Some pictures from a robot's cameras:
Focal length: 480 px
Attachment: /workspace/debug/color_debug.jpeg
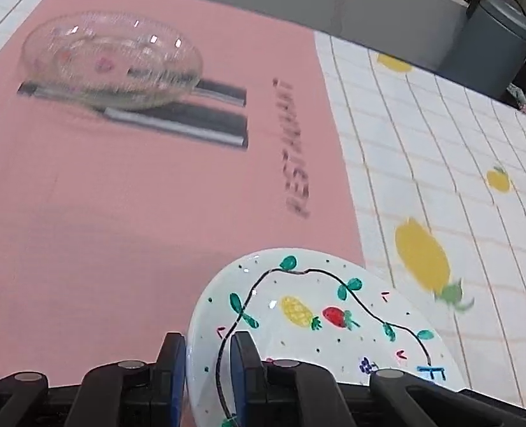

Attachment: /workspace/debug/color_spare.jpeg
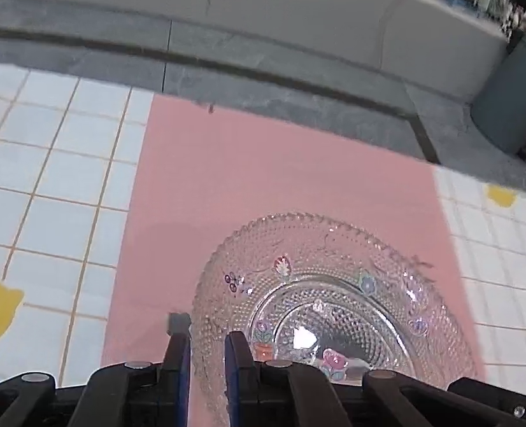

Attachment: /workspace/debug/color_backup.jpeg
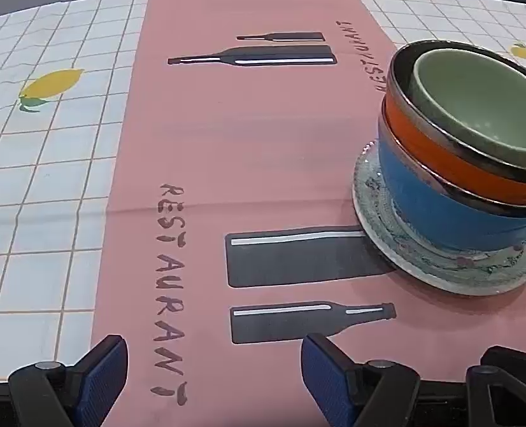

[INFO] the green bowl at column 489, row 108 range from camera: 27.3 centimeters
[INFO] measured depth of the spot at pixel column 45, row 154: 37.7 centimeters
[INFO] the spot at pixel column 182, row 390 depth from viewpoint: 24.4 centimeters
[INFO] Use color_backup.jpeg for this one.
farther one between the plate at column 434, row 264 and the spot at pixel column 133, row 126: The spot at pixel column 133, row 126
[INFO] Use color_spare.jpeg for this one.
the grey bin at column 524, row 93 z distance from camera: 138.2 centimeters
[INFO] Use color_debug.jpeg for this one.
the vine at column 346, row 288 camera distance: 21.7 centimeters
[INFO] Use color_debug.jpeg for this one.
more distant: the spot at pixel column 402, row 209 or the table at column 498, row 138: The table at column 498, row 138
